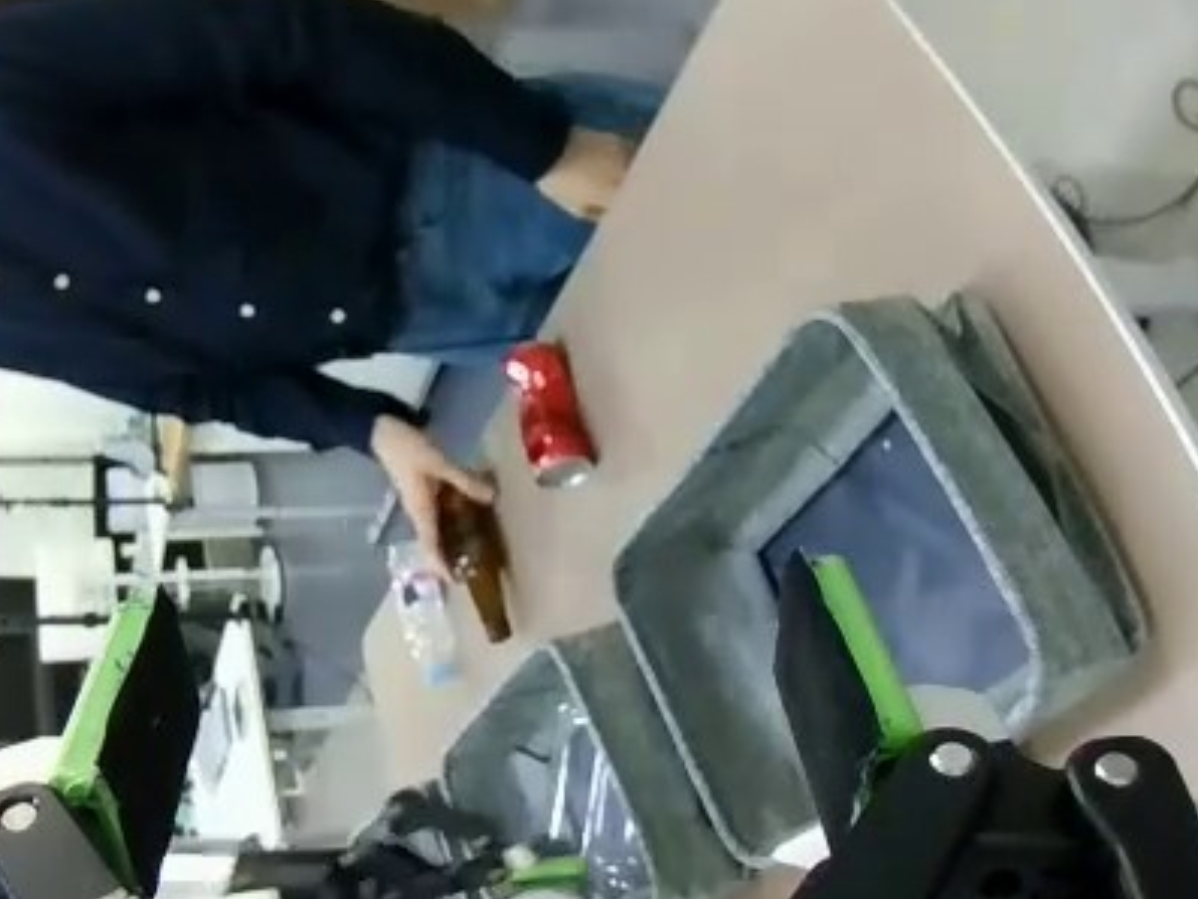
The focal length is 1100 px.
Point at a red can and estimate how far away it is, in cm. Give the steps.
Position in the image: (559, 454)
Edges: (526, 345), (569, 483)
Apparent size = √((569 − 526)² + (483 − 345)²) = 145 px
Physical size ≈ 12.6 cm
Distance = focal length × physical size ÷ apparent size = 1100 × 12.6 ÷ 145 = 95.6 cm
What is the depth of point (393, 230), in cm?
110.6
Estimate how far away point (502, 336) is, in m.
1.22
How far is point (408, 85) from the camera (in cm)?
101.5
